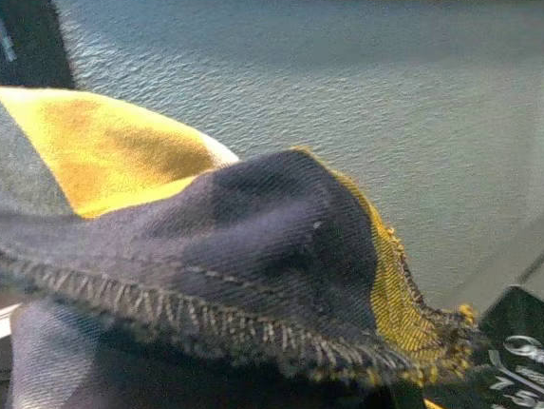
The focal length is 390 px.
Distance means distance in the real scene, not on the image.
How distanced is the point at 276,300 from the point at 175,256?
0.058 feet

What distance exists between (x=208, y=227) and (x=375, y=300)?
34 millimetres

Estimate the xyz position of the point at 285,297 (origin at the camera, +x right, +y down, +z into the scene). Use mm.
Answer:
(2, 15, 61)

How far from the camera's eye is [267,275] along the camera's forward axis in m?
0.060

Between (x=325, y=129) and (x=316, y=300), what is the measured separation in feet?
0.892

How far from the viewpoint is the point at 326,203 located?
0.214 ft

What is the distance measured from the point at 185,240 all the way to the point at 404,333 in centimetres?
4.4

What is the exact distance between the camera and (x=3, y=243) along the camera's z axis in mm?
64

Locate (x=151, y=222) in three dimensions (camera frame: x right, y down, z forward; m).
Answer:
(-0.021, 0.003, 0.066)

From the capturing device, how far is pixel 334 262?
0.066m

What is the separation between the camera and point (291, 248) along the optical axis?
61 mm

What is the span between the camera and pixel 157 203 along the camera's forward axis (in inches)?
2.75

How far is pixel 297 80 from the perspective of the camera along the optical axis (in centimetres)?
29.1

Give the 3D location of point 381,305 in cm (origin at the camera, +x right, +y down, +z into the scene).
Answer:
(2.0, 1.9, 7.1)

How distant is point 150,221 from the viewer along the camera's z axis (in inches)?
2.61

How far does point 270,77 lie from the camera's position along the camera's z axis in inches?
10.85
